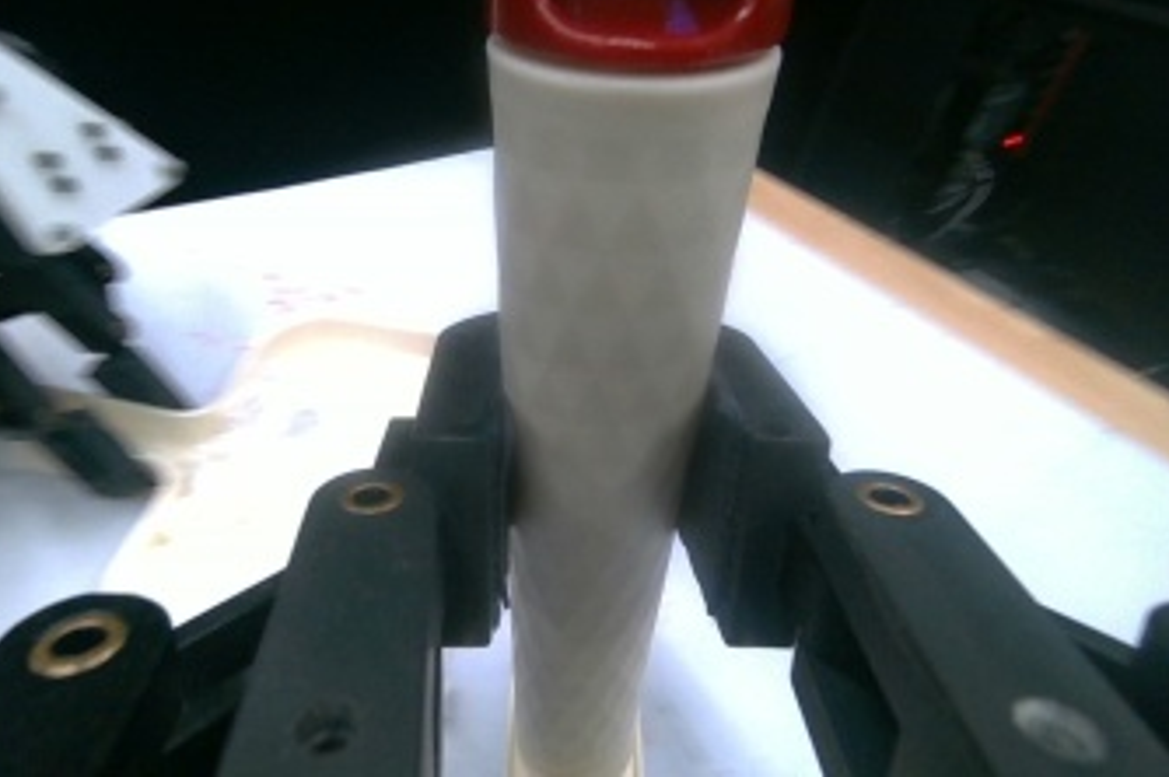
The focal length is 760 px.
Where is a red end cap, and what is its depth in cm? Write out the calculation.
Location: (691, 19)
Edge pixels: (491, 3), (789, 3)
Apparent span = 789 - 491 = 298 px
Actual span: about 2.4 cm
Depth = focal length * actual span / apparent span = 760 * 2.4 / 298 = 6.1 cm
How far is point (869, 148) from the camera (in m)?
1.401
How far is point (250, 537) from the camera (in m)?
0.268
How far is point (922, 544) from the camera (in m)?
0.065
